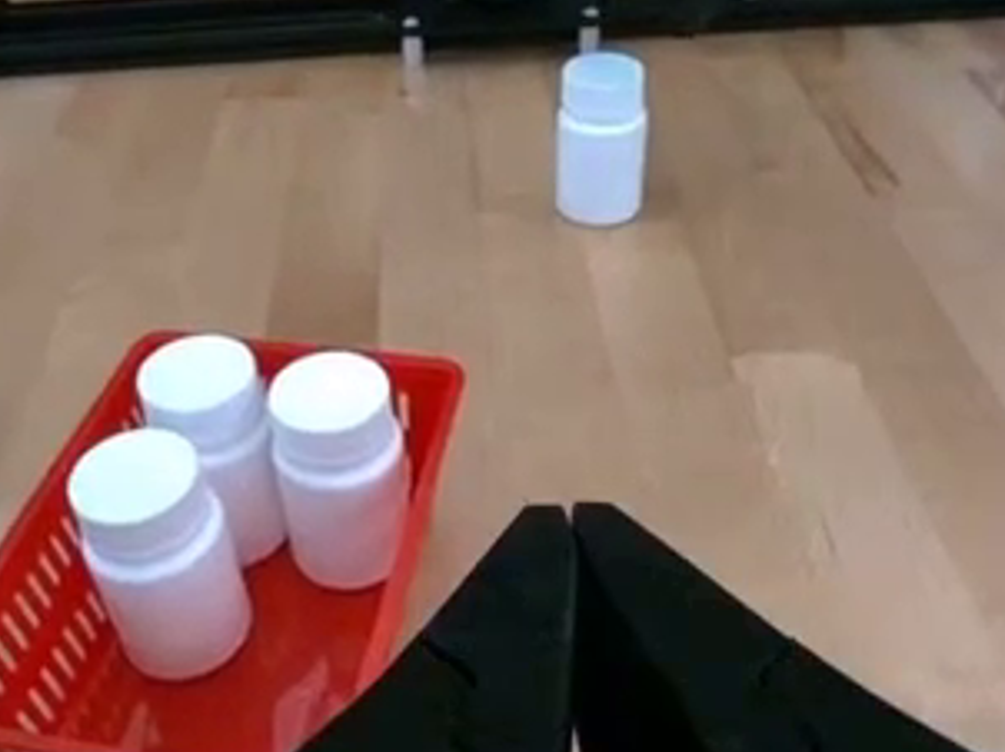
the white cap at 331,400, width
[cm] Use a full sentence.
The breadth of the white cap at 331,400 is about 3.6cm.

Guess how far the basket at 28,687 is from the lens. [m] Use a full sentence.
The camera is separated from the basket at 28,687 by 0.299m.

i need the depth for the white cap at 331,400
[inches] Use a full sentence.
The white cap at 331,400 lies at roughly 12.6in from the camera.

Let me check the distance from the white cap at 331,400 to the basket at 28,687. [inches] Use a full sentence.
The estimated distance from the basket at 28,687 to the white cap at 331,400 is 4.6in.

